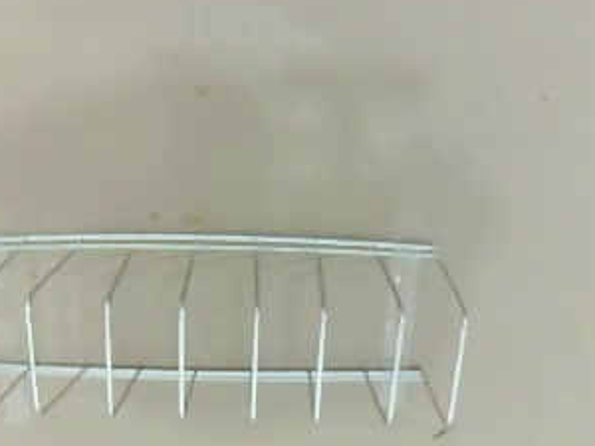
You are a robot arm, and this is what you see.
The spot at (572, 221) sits 0.441 meters from the camera.
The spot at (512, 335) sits 0.456 meters from the camera.
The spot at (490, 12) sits 0.417 meters from the camera.
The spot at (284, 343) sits 0.459 meters from the camera.
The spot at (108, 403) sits 0.466 meters from the camera.
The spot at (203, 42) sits 0.423 meters from the camera.
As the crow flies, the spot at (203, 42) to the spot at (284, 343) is 0.196 meters.
